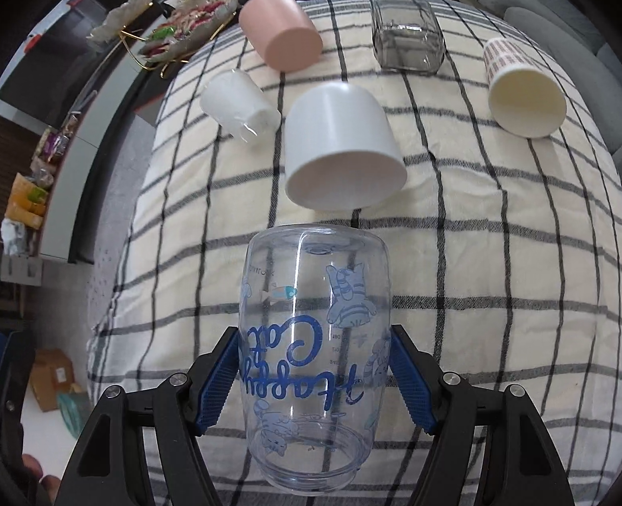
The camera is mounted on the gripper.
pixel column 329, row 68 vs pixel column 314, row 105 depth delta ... 0.076 m
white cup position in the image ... column 342, row 147
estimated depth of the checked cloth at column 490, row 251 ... 0.133 m
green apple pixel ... Can't see any green apple
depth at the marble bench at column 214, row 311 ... Marble bench not visible
